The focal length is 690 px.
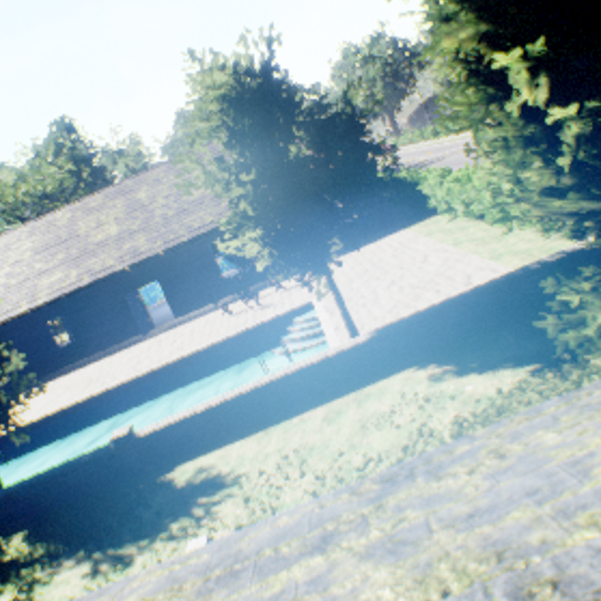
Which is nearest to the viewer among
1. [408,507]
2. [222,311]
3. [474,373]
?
[408,507]

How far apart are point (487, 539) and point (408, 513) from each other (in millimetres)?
630

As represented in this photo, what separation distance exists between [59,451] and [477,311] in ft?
56.8

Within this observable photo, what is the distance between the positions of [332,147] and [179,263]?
21.0 metres

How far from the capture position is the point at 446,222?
2876 cm

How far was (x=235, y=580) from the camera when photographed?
129 inches

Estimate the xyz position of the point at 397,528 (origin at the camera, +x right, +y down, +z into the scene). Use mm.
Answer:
(399, 952, 3074)

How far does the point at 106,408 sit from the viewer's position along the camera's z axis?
2531cm

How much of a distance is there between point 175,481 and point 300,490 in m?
3.58

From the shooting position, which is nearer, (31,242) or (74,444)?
(74,444)

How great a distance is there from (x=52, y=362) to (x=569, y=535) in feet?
116

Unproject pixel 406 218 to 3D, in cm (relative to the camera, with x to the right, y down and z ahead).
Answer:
(523, -427, 3496)

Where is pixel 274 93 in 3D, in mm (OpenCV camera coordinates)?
(-605, -4622, 14888)

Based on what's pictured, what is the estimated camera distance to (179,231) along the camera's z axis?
34426 mm

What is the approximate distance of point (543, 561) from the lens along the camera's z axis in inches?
90.1

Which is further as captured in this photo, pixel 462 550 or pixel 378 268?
pixel 378 268

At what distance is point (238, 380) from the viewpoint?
25364mm

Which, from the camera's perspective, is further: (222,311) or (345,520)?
(222,311)

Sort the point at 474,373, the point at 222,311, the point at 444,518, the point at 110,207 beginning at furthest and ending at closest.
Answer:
the point at 110,207 > the point at 222,311 > the point at 474,373 > the point at 444,518

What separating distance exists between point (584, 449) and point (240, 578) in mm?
1625

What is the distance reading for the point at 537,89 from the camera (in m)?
8.91

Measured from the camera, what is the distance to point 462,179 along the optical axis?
1006 inches

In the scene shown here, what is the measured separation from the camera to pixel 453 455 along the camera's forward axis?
3.77m
